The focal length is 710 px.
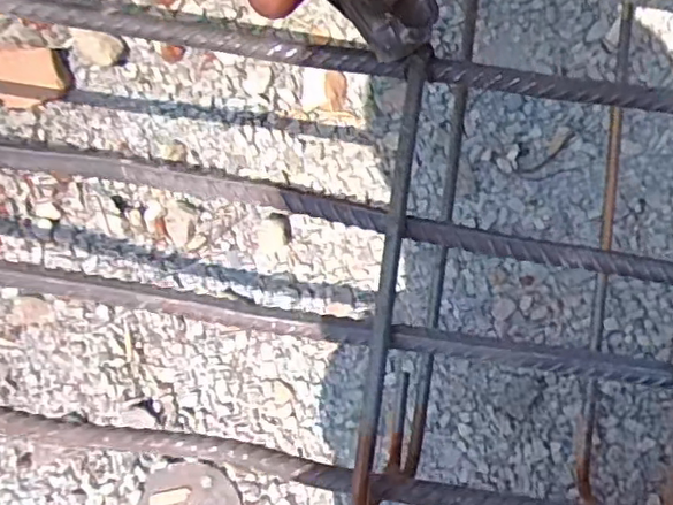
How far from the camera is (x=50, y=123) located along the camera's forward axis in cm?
49.1

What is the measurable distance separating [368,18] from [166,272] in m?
0.275

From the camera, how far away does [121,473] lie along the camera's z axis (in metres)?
0.473

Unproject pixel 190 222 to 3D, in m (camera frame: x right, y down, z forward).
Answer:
(-0.095, -0.019, 0.477)

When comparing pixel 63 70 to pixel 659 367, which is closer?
pixel 659 367

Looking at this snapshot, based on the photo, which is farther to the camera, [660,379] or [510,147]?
[510,147]

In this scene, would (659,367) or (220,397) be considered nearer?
(659,367)

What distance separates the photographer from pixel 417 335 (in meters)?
0.273

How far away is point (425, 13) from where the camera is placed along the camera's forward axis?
267 millimetres

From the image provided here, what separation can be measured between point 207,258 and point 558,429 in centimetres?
25.9

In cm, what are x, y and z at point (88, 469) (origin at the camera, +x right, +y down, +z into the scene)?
(-16.0, 14.1, 47.7)

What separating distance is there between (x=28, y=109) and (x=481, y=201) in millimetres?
304

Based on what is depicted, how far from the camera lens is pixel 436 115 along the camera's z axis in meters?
0.467

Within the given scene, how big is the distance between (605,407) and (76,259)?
0.363 meters

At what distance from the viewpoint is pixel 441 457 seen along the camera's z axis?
46.9 centimetres

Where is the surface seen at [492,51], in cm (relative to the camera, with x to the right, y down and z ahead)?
(10.5, -13.5, 47.2)

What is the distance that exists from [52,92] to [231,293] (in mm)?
175

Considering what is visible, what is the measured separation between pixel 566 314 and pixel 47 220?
0.349m

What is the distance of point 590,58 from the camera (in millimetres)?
464

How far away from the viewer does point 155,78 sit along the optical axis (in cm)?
48.7

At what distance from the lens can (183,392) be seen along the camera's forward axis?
481mm
